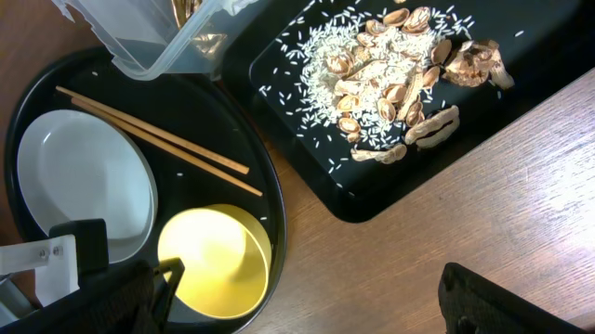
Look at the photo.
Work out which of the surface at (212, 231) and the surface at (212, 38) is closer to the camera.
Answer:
The surface at (212, 38).
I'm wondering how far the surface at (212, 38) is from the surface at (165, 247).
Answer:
Approx. 8.4 inches.
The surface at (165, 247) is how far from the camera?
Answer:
Approx. 12.4 inches.
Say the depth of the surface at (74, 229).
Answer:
Approx. 9.0 inches.
